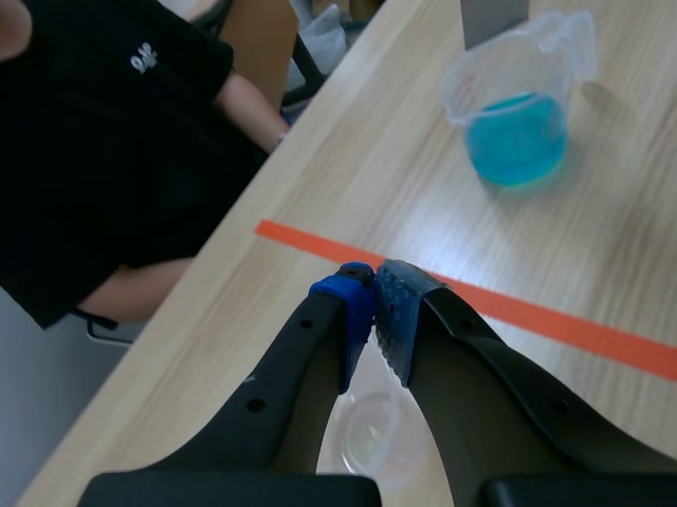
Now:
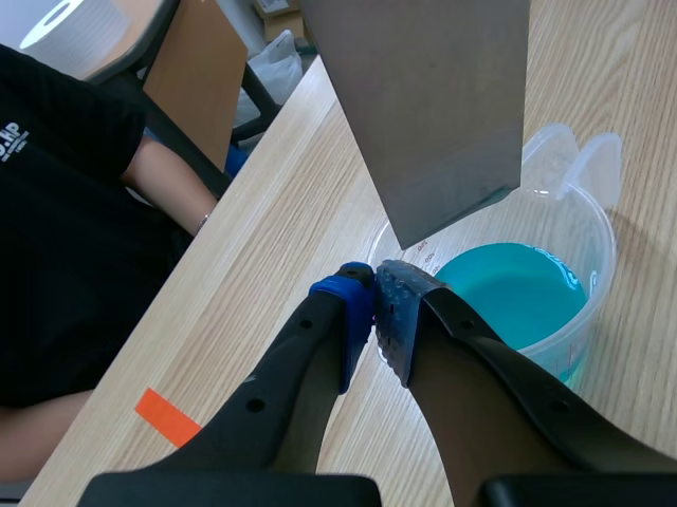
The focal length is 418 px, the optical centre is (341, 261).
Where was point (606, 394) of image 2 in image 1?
[575, 175]
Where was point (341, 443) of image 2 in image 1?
[406, 223]
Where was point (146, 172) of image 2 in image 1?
[232, 99]
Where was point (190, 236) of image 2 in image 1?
[265, 154]
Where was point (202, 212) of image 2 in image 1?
[277, 133]
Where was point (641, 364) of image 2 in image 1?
[597, 159]
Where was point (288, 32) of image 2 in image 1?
[334, 6]
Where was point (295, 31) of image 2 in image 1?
[341, 5]
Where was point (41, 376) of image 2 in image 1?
[158, 239]
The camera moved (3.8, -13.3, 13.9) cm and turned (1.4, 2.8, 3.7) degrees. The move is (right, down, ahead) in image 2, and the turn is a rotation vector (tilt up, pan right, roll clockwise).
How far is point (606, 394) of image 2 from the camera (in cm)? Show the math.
Same point in image 1: (575, 175)
Lens distortion: small
With the camera's turn undone = (575, 175) rotated by (-1.4, -2.8, -3.7) degrees = (542, 174)
Disparity in y = 174 - 394 = -220 px
Pixels from centre = 174 - 261 = -87 px
Depth = (focal length * move down - pixels from centre * move ahead) / disparity = (418 * (-13.3) - (-87) * 13.9) / (-220) = (-5559.4 - (-1209.3)) / (-220) = -4350.1 / (-220) = 19.8 cm
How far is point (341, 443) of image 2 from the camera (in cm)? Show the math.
Same point in image 1: (406, 223)
Lens distortion: small
With the camera's turn undone = (406, 223) rotated by (-1.4, -2.8, -3.7) degrees = (383, 230)
Disparity in y = 230 - 443 = -213 px
Pixels from centre = 230 - 261 = -31 px
Depth = (focal length * move down - pixels from centre * move ahead) / disparity = (418 * (-13.3) - (-31) * 13.9) / (-213) = (-5559.4 - (-430.9)) / (-213) = -5128.5 / (-213) = 24.1 cm
